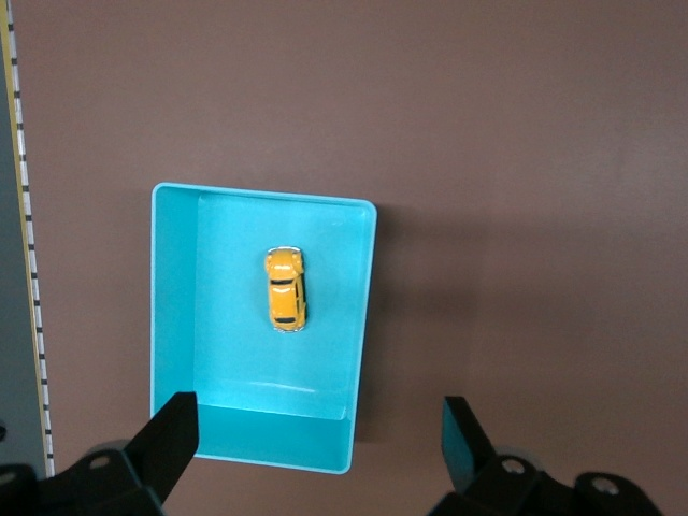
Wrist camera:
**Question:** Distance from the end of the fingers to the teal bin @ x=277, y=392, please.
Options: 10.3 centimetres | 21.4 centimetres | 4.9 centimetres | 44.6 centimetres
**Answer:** 44.6 centimetres

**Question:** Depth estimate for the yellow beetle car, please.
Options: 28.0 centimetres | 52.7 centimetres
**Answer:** 52.7 centimetres

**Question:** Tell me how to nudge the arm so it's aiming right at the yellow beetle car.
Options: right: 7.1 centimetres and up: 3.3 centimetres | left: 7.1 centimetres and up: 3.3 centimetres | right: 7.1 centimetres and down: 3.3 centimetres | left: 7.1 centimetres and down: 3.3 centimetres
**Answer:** left: 7.1 centimetres and up: 3.3 centimetres

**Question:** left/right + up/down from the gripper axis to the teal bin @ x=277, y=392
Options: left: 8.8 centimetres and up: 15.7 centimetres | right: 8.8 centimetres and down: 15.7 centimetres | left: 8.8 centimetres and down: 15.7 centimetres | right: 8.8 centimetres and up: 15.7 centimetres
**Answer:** left: 8.8 centimetres and down: 15.7 centimetres

